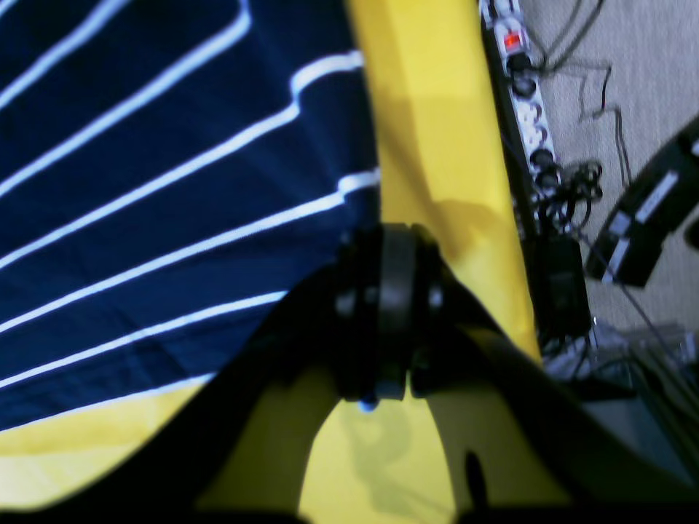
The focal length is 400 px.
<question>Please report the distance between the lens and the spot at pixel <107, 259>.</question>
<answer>The spot at pixel <107, 259> sits about 17.8 cm away.</answer>
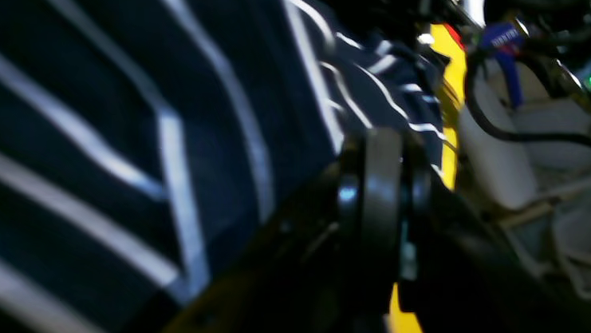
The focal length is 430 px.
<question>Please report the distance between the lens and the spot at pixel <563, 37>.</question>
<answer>The spot at pixel <563, 37> sits about 26.9 cm away.</answer>
